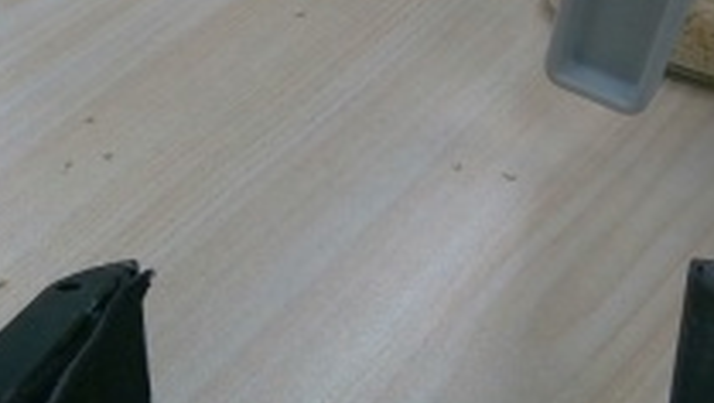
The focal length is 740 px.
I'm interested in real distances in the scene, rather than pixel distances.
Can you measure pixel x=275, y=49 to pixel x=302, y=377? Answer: 9.4 cm or so.
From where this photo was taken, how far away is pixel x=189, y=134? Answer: Around 18.1 cm.
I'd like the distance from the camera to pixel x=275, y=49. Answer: Roughly 19.8 cm.
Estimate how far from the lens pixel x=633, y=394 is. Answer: 13.7 cm from the camera.
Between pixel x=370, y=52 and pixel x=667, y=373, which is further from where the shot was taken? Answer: Pixel x=370, y=52.
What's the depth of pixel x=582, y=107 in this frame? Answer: Roughly 18.0 cm.
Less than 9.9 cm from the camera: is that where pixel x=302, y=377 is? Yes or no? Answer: no
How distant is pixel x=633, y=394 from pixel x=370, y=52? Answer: 10.6 cm
